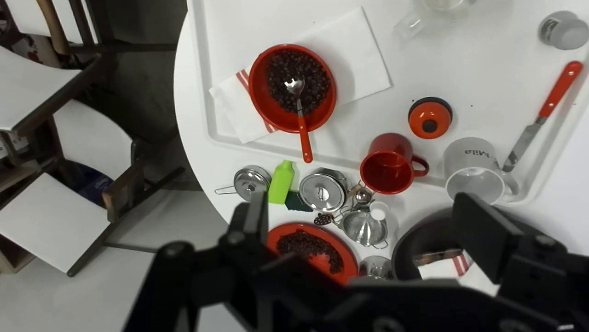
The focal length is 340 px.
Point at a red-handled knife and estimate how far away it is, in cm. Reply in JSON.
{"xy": [573, 68], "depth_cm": 48.1}
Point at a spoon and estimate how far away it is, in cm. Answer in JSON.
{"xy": [295, 85], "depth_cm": 62.2}
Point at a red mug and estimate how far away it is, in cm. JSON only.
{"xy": [389, 173], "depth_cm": 63.3}
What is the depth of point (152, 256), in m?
1.635
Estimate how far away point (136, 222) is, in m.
1.910
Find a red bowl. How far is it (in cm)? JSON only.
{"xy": [283, 119], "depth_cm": 64.6}
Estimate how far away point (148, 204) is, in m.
2.048
